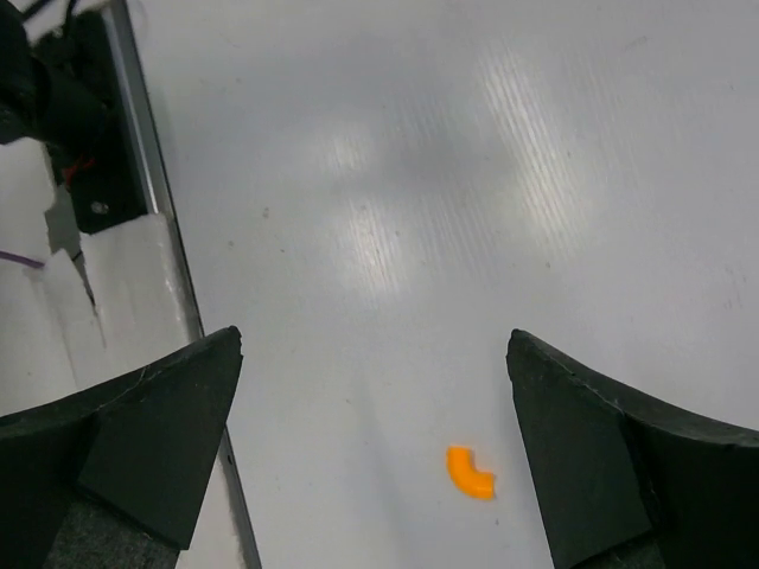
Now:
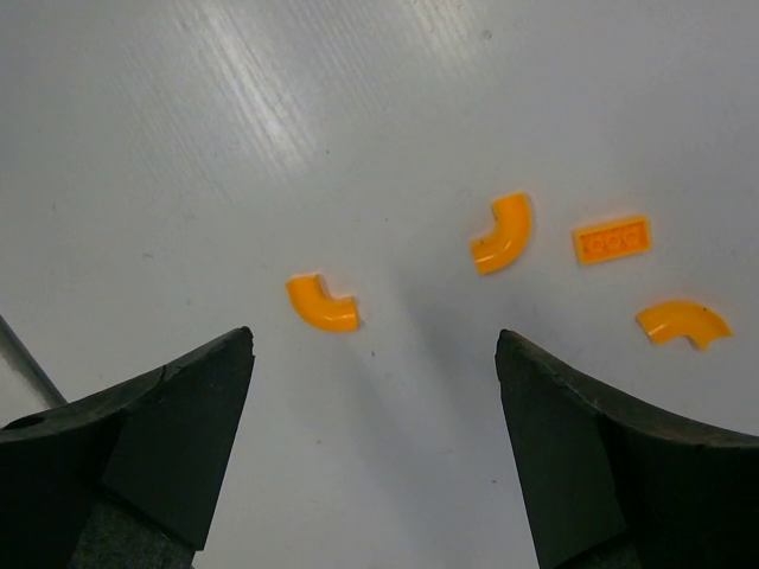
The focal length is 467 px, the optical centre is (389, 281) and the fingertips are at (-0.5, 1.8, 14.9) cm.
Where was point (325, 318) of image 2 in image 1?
[468, 484]
